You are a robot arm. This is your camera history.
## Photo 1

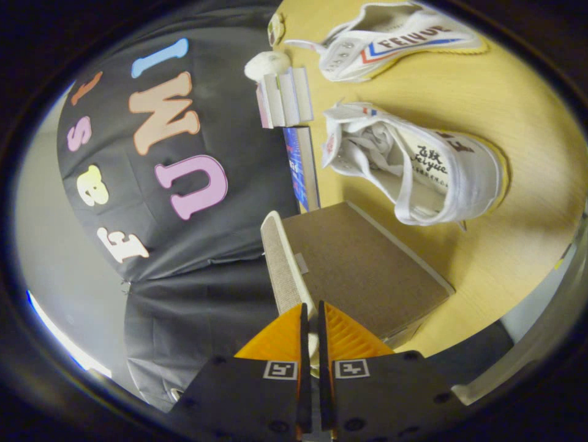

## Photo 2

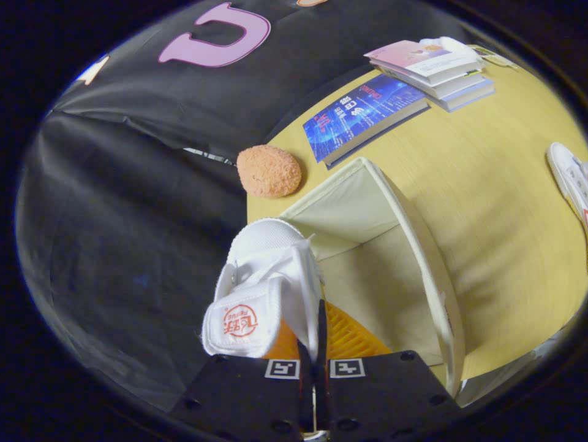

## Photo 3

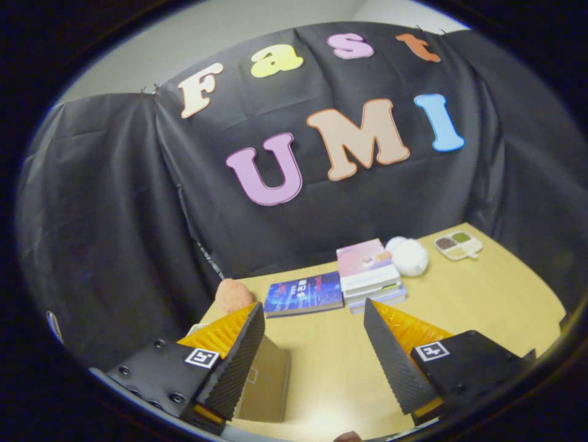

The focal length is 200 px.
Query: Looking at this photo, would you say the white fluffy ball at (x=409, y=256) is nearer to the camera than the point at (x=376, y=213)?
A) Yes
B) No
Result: A) Yes
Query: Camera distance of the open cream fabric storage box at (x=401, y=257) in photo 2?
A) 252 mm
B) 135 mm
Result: A) 252 mm
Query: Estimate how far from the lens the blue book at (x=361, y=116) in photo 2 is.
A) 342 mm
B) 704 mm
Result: A) 342 mm
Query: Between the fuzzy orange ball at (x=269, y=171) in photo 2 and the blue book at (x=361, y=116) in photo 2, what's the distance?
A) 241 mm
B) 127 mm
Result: A) 241 mm
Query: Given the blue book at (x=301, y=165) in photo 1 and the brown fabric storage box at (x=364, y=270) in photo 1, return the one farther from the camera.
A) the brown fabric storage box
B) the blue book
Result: B) the blue book
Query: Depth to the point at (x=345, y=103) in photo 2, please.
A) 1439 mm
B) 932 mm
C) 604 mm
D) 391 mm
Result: D) 391 mm
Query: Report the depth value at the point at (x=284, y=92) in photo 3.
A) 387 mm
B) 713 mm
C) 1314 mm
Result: B) 713 mm
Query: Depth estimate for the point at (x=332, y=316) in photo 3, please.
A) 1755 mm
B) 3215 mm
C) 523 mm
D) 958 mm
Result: C) 523 mm
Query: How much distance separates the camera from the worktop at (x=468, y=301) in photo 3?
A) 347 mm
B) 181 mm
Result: A) 347 mm
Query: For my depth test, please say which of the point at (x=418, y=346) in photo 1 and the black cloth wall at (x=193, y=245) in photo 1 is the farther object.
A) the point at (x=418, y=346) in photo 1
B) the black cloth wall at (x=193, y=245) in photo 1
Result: B) the black cloth wall at (x=193, y=245) in photo 1
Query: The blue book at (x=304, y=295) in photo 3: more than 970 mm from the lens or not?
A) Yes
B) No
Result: B) No
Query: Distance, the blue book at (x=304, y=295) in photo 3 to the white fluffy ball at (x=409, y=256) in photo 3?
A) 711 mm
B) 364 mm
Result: B) 364 mm
